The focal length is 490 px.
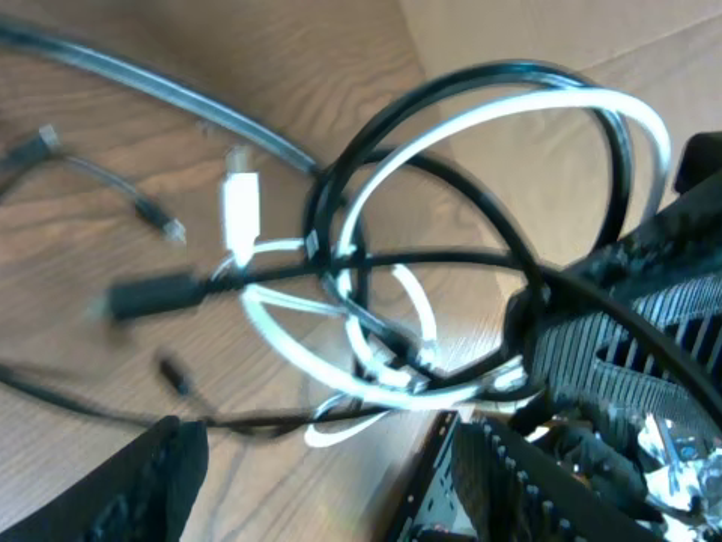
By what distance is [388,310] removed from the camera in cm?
59.2

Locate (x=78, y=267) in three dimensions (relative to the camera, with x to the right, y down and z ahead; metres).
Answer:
(-0.176, -0.002, 0.293)

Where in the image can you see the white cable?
[354, 341]

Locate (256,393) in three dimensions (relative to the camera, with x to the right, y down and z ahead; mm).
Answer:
(-86, 101, 397)

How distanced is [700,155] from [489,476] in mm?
133

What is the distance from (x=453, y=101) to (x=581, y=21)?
213mm

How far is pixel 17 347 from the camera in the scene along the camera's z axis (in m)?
0.257

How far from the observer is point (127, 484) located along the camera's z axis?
6.3 centimetres

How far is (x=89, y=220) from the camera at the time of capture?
0.304 metres

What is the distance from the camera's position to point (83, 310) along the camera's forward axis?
0.291m

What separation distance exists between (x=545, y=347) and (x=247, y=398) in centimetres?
31.2

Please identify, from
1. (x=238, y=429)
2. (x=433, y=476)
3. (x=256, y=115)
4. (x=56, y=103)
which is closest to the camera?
(x=56, y=103)

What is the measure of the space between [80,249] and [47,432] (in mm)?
110

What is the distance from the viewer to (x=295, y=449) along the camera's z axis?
1.383 ft

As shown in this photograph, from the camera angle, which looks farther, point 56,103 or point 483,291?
point 483,291

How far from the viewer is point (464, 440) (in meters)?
0.088

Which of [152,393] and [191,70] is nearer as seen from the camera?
[152,393]

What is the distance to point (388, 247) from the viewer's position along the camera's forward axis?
623 millimetres
